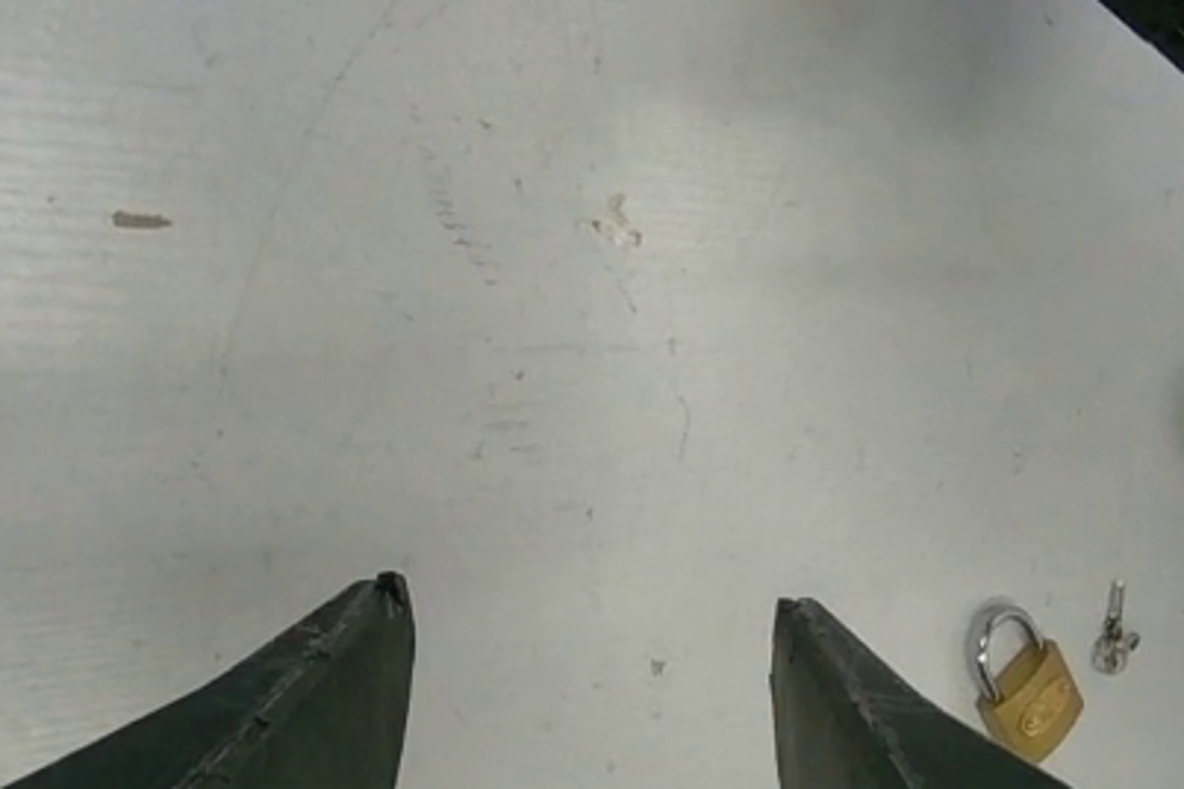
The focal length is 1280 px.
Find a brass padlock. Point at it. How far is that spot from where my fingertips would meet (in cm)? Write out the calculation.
Where the fingertips would meet: pixel (584, 617), depth ≈ 14.9 cm
Brass padlock: pixel (1029, 705), depth ≈ 44.2 cm
Ahead = object depth − fingertip depth = 44.2 − 14.9 = 29.3 cm
Right of the fingertips ≈ 14.4 cm
Down from the fingertips ≈ 6.4 cm
Straight-line distance = √(ahead² + right² + down²) = √(29.3² + 14.4² + 6.4²) = 33.3 cm
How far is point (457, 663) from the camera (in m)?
0.340
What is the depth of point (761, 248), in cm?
37.8
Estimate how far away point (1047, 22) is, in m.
0.429
